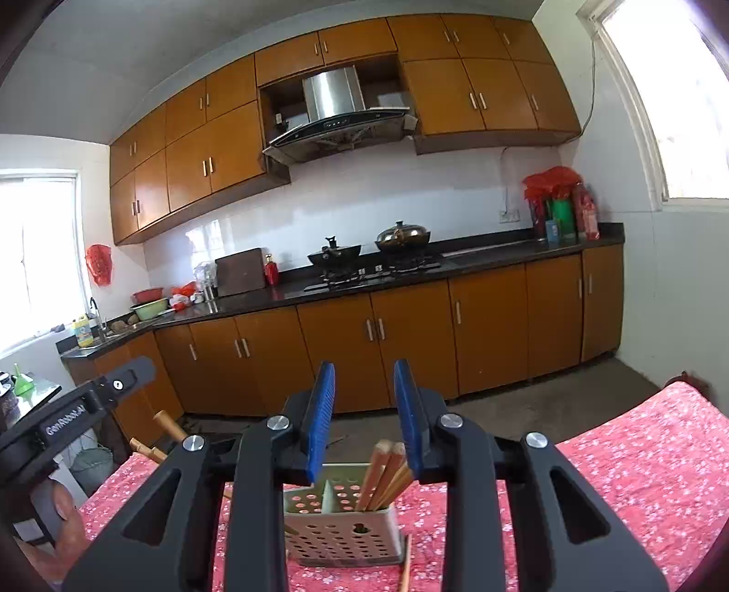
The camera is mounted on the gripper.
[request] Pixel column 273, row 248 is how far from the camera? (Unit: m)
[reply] 1.961 m.
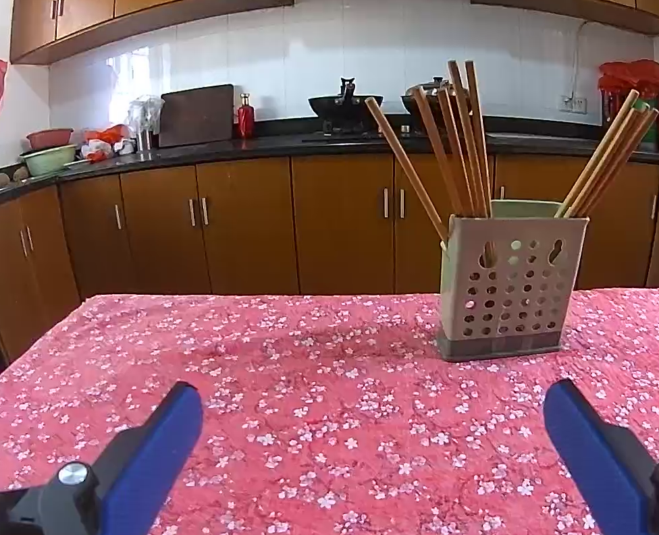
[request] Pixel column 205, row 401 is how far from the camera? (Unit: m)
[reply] 0.341 m.
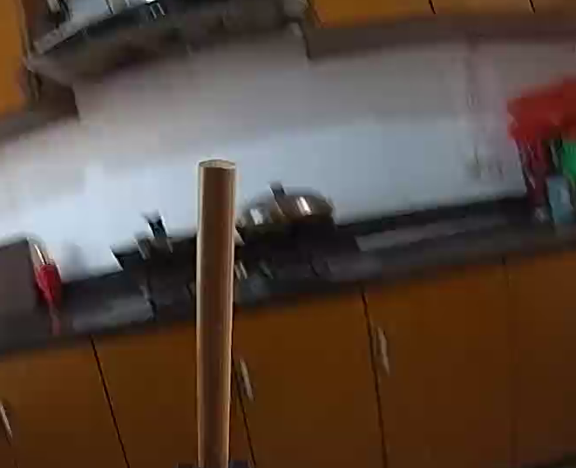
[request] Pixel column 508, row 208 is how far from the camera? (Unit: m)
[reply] 1.973 m.
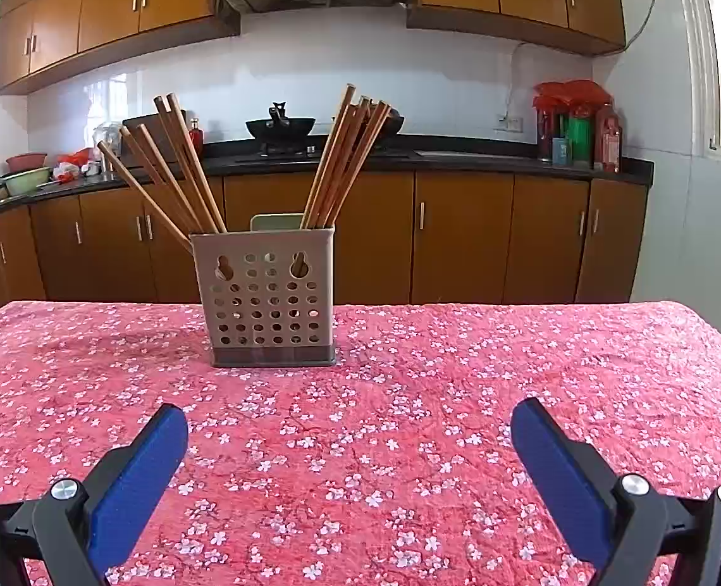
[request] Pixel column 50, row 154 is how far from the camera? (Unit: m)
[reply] 1.867 m.
